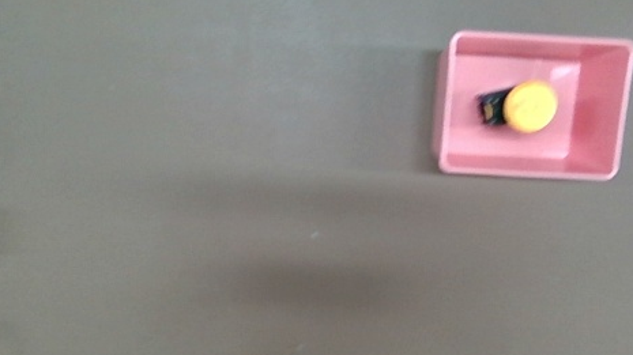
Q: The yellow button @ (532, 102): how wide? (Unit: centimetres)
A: 4.2 cm
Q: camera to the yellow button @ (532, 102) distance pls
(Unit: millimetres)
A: 402 mm
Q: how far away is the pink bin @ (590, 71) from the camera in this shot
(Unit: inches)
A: 18.0 in
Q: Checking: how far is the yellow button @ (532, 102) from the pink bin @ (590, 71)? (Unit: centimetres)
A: 10.0 cm
